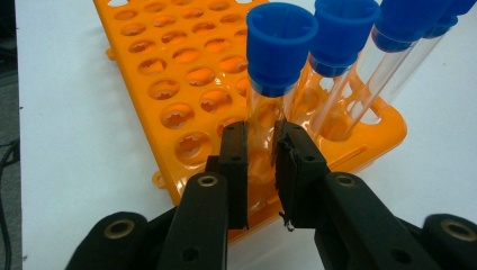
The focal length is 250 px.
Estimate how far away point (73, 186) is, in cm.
16.0
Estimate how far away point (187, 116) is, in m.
0.13
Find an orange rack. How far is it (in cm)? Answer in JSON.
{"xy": [178, 38], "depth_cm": 17.1}
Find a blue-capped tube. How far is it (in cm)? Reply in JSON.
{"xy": [269, 45], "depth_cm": 4.6}
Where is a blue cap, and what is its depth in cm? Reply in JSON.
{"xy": [288, 42], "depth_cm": 4.5}
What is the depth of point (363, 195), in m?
0.07
